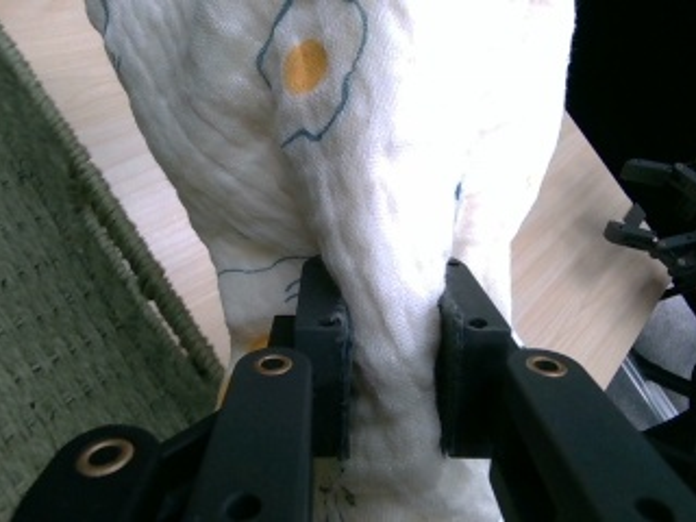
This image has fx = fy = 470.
**Is the spot at pixel <231, 192> more distant from the camera than 2.8 inches? (yes/no)**
yes

**what's the real distance the cloth at <390, 218> to the spot at pixel <501, 336>
Roughly is fine. Spell it out.**
one inch

**Find which of the spot at pixel <116, 379> and the spot at pixel <501, 336> lies farther from the camera.**
the spot at pixel <116, 379>

**Which object lies further away from the lens, the spot at pixel <666, 377> or the cloth at <390, 218>?**
the spot at pixel <666, 377>

**I'd like the distance from the camera to the spot at pixel <605, 244>. Roughly is fine. Spell it out.**
twenty-one inches

**From this vantage point, how far off is the spot at pixel <583, 333>? Roughly is fine. Spell it out.**
eighteen inches

